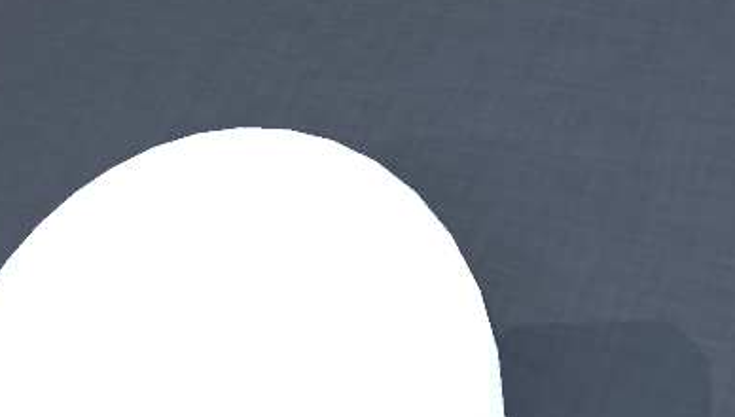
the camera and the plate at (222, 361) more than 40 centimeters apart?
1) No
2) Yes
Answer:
1
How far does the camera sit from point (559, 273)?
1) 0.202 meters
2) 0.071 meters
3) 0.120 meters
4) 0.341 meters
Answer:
1
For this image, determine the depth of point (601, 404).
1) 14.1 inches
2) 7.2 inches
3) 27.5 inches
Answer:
2
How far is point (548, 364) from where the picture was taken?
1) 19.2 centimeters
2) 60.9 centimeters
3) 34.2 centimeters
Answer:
1
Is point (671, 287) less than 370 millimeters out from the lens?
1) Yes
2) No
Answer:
1
